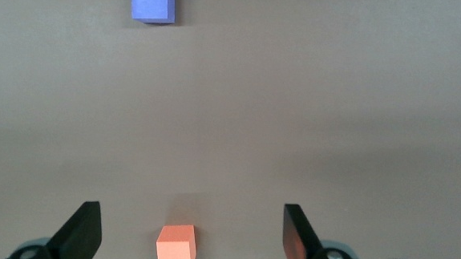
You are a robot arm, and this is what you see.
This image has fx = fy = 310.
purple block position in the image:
(151, 2)
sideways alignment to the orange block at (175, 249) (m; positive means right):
-0.056
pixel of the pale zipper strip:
not in view
